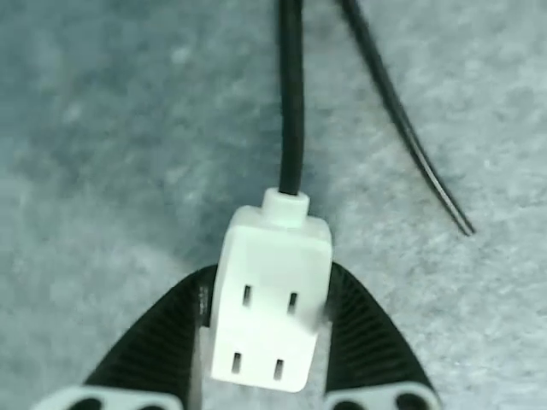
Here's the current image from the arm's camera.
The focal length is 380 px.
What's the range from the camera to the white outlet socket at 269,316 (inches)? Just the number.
4.0
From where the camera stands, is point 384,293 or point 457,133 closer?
point 457,133
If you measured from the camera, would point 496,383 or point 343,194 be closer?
point 343,194
